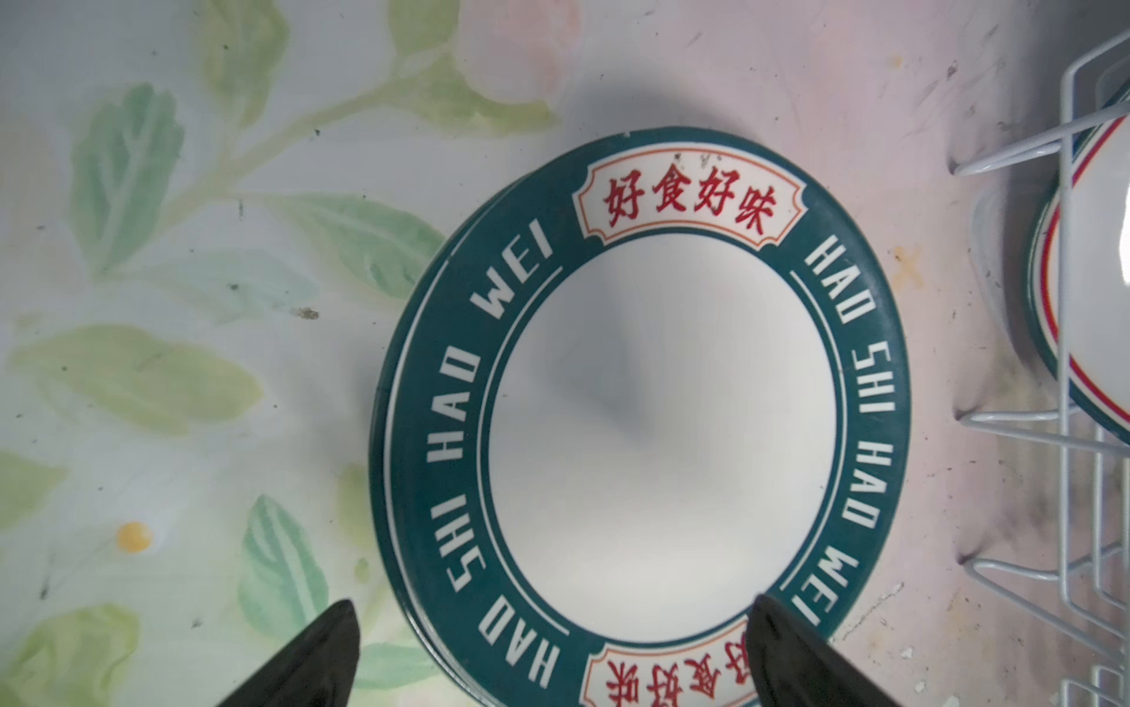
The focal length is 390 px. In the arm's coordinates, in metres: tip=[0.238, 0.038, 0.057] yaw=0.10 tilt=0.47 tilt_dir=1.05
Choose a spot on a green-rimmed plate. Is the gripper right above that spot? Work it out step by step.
Green-rimmed plate: pixel (641, 418)
Spot straight below the gripper: (513, 543)
Offset right in the picture ≈ 0.051 m
Offset up in the picture ≈ 0.035 m
Picture right, in the arm's axes = (cos(yaw), sin(yaw)) = (cos(0.10), sin(0.10)) = (0.995, 0.100)
Picture up, in the arm's axes = (-sin(yaw), cos(yaw)) = (-0.100, 0.995)
Move = offset right × picture right + offset up × picture up = 0.051 × (0.995, 0.100) + 0.035 × (-0.100, 0.995) = (0.047, 0.040) m
Goal = tip + move = (0.238, 0.038) + (0.047, 0.040) = (0.285, 0.078) m
Distance to move = √(0.047² + 0.040²) = 0.062 m
Lined up (within 0.02 m)? 0.062 ≥ 0.02, so no
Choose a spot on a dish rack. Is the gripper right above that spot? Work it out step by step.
Dish rack: pixel (1006, 420)
Spot straight below the gripper: (513, 543)
Offset right in the picture ≈ 0.269 m
Offset up in the picture ≈ 0.024 m
Picture right, in the arm's axes = (cos(yaw), sin(yaw)) = (cos(0.10), sin(0.10)) = (0.995, 0.100)
Picture up, in the arm's axes = (-sin(yaw), cos(yaw)) = (-0.100, 0.995)
Move = offset right × picture right + offset up × picture up = 0.269 × (0.995, 0.100) + 0.024 × (-0.100, 0.995) = (0.265, 0.051) m
Goal = tip + move = (0.238, 0.038) + (0.265, 0.051) = (0.503, 0.089) m
Distance to move = √(0.265² + 0.051²) = 0.270 m
Lined up (within 0.02 m)? 0.270 ≥ 0.02, so no
